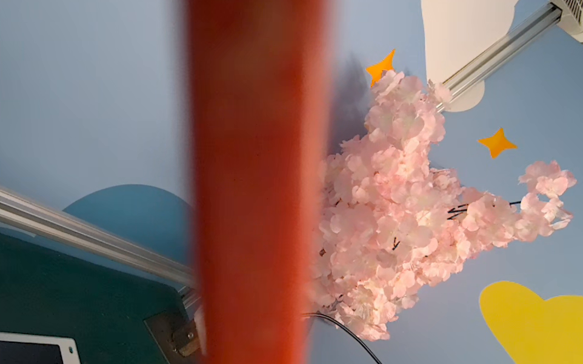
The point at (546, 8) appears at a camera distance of 82.0 cm.
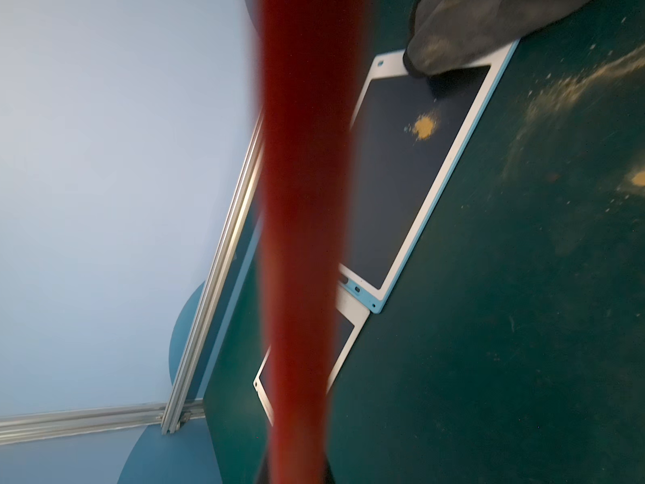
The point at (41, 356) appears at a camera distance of 42.0 cm.
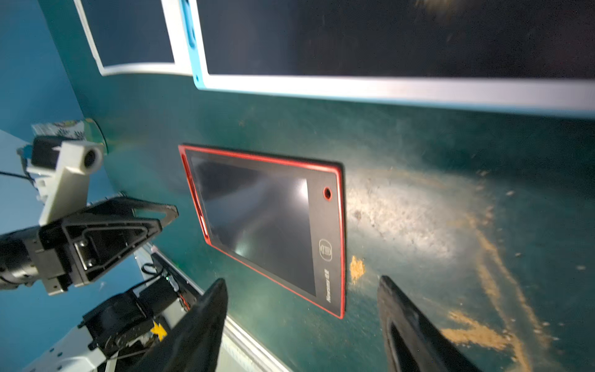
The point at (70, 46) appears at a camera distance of 37.5 cm.
